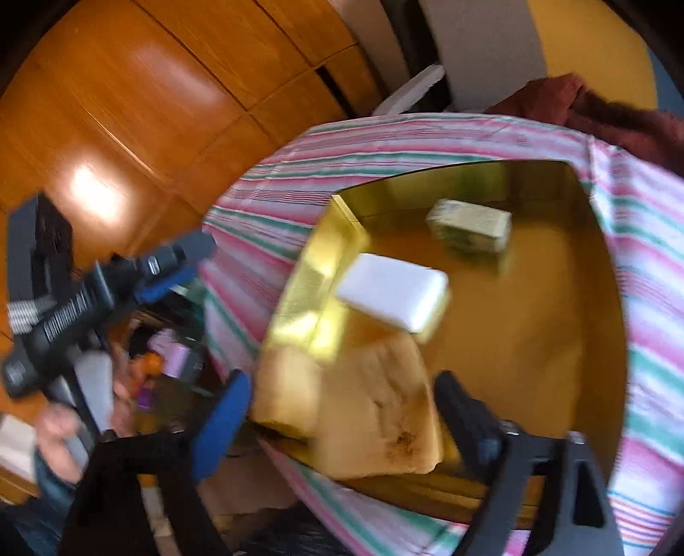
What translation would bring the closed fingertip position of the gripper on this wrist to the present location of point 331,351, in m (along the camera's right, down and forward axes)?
(-0.010, 0.014, 0.124)

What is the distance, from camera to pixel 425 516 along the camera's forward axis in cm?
13.2

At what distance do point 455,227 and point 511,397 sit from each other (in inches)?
5.89

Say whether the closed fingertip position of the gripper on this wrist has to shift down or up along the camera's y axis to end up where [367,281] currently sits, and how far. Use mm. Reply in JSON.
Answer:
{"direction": "up", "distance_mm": 53}

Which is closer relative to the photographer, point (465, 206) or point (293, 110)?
point (465, 206)

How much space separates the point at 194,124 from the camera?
61.7 centimetres

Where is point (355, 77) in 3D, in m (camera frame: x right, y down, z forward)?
(0.072, -1.042, 0.908)

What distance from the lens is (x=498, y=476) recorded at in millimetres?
51

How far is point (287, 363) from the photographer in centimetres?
20.2

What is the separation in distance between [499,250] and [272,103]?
97.5 centimetres

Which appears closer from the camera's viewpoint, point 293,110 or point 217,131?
point 217,131

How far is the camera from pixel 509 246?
0.204 m

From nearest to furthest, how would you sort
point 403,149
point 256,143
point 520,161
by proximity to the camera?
point 520,161, point 403,149, point 256,143

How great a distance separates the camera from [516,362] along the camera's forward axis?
15.9 cm

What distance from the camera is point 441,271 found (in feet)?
0.762

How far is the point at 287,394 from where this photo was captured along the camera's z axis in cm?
18.9

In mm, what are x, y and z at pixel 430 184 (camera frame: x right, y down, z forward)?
(95, -122, 248)

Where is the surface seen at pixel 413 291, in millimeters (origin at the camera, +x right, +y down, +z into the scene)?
(61, -7, 215)

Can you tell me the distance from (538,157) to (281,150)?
27.53 inches

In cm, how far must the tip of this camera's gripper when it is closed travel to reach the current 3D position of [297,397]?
8.7

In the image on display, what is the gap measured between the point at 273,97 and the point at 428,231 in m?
0.914

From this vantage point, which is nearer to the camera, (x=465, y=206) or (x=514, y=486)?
(x=514, y=486)

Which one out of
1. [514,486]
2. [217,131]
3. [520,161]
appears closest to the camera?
[514,486]

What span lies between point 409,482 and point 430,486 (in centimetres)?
1.6

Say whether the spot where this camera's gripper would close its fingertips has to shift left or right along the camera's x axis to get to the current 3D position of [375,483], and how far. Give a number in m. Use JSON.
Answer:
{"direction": "right", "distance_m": 0.022}

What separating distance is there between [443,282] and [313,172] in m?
0.402

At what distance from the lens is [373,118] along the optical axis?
0.497 m
